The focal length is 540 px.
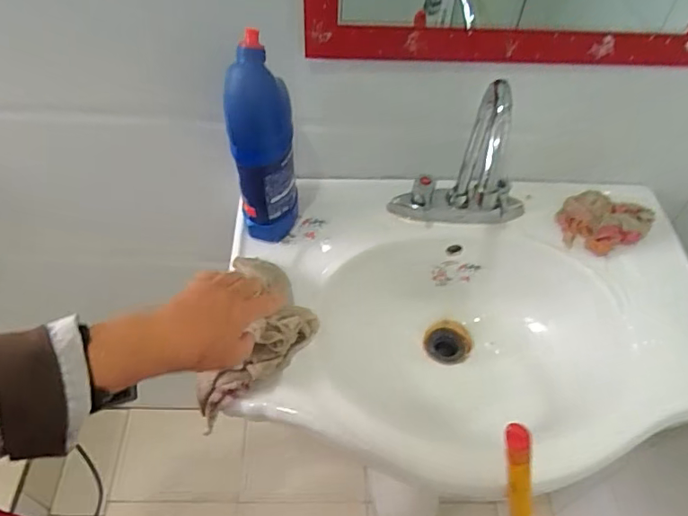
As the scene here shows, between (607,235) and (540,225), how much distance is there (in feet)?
0.287

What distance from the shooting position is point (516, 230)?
753 millimetres

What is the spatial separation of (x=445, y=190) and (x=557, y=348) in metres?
0.263

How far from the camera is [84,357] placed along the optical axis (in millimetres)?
400

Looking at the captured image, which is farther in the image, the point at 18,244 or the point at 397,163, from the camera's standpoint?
the point at 18,244

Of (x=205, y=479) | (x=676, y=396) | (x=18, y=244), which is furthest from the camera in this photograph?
(x=205, y=479)

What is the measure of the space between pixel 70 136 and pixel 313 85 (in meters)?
0.348

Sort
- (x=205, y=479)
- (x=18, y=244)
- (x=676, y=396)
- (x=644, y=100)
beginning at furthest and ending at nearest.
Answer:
(x=205, y=479) → (x=18, y=244) → (x=644, y=100) → (x=676, y=396)

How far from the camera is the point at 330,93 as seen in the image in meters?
0.677

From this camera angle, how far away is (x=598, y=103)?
0.704 metres

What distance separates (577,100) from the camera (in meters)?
0.696

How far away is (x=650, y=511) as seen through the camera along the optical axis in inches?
41.61

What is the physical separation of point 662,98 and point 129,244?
0.865 metres

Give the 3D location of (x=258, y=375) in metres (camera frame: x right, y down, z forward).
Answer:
(-0.095, 0.130, 0.596)

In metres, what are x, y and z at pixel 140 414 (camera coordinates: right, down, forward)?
(-0.517, 0.398, 1.364)

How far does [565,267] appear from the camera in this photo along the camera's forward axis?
72.8cm

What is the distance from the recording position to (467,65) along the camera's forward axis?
0.645 m

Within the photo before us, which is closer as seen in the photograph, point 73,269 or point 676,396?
point 676,396

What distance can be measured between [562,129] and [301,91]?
14.27 inches

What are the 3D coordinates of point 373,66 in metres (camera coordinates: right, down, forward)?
(0.035, -0.230, 0.644)

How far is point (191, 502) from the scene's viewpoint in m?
1.282

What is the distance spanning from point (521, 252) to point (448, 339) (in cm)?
18.3

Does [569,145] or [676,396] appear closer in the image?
[676,396]
